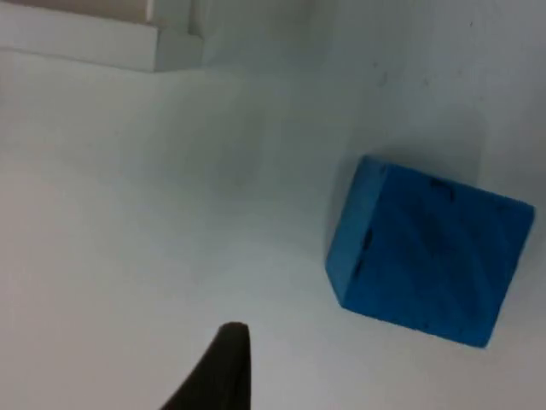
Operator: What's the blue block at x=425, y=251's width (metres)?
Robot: 0.063m.
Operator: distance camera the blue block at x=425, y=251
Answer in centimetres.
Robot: 16.3cm.
